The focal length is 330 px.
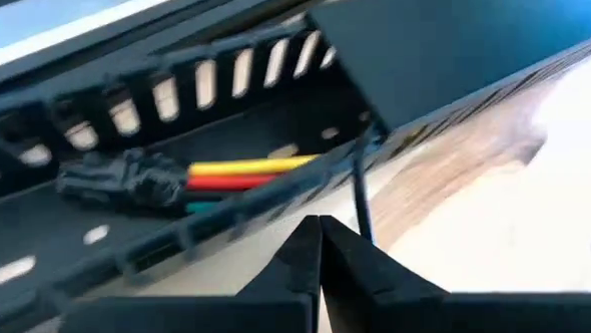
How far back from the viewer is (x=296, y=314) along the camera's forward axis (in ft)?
0.113

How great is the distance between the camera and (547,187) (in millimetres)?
164

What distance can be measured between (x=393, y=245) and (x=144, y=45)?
0.126 m

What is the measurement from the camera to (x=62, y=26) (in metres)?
0.132

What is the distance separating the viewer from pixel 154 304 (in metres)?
0.034

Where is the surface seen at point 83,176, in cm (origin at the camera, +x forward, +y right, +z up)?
(11.1, -7.4, -0.3)

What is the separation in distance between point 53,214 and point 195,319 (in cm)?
10.3

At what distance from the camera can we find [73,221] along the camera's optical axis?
0.109 m

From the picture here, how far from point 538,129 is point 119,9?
0.718 feet

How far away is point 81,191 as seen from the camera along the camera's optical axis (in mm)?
111

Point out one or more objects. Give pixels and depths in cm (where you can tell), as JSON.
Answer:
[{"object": "slotted channel", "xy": [172, 123], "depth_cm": 12.6}, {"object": "thin black wire", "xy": [362, 197]}]

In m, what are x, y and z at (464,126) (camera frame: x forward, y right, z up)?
(0.166, 0.086, 0.020)

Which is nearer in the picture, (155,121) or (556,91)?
(155,121)

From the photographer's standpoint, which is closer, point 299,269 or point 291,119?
point 299,269

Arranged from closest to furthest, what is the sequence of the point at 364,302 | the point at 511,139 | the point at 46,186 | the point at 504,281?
the point at 364,302, the point at 46,186, the point at 504,281, the point at 511,139

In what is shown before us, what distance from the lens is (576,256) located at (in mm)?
152

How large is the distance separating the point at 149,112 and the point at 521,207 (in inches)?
6.73

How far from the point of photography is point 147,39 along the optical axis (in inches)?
4.97
